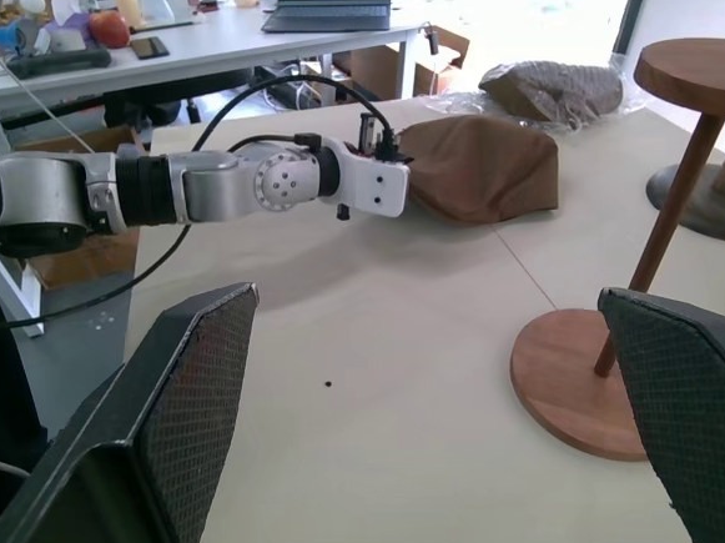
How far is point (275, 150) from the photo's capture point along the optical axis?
418 millimetres

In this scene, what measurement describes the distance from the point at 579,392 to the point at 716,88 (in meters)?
0.235

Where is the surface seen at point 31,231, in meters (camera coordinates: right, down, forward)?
(-0.233, -0.028, 0.341)

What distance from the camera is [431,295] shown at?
1.568 feet

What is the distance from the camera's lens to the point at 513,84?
0.702 metres

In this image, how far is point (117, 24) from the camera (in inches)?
43.36

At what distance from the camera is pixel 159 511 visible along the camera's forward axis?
6.2 centimetres

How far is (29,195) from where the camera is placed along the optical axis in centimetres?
33.7

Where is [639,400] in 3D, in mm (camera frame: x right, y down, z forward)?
(51, 24, 90)

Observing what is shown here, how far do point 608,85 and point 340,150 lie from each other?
0.527m

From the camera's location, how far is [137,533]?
0.060 metres

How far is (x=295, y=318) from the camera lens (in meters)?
0.450

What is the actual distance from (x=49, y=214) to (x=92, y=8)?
1176 mm

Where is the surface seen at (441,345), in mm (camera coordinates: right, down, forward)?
(68, 64, 428)

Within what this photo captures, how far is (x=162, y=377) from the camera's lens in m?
0.064

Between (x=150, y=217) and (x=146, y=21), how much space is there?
1116 mm

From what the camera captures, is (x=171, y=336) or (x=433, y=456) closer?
(x=171, y=336)

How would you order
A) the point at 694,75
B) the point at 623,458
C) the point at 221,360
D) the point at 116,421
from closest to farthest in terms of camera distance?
the point at 116,421 < the point at 221,360 < the point at 694,75 < the point at 623,458

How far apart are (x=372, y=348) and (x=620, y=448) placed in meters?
0.199

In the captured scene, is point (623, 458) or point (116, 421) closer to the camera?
point (116, 421)

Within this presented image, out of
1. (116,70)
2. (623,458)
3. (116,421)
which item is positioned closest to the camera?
(116,421)

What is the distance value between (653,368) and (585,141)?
2.360 ft

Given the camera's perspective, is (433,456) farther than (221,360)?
Yes
